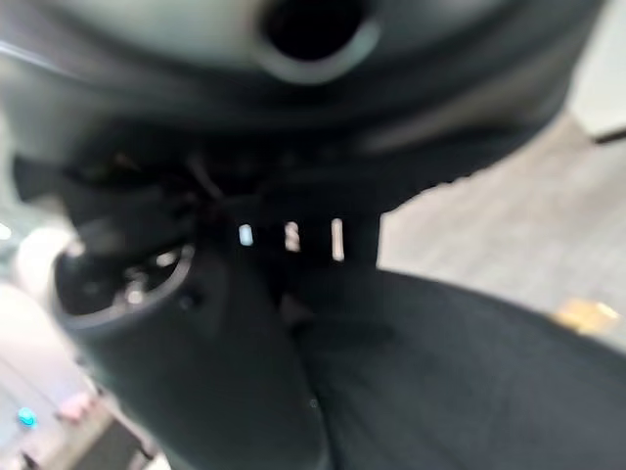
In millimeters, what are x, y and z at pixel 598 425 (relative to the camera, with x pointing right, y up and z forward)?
(70, -44, 71)

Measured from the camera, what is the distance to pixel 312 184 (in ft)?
0.196

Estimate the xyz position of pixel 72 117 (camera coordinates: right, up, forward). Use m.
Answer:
(-0.036, 0.019, 0.044)

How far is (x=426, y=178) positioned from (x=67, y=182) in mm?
69

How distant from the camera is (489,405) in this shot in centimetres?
7.6

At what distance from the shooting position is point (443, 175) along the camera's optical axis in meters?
0.065

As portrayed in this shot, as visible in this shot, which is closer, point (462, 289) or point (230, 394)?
point (230, 394)

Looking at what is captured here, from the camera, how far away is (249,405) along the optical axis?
0.209ft

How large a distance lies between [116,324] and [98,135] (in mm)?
31

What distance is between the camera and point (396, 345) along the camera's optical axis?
0.289ft

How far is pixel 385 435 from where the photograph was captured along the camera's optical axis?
0.240 ft

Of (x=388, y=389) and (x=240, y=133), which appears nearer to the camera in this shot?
(x=240, y=133)

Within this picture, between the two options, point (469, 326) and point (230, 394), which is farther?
point (469, 326)

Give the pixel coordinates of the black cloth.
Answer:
(460, 372)

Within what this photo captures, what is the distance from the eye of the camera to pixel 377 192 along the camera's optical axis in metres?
0.065

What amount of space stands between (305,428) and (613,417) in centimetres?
7.6

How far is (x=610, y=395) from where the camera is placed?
0.075 metres

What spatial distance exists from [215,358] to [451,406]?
0.198ft
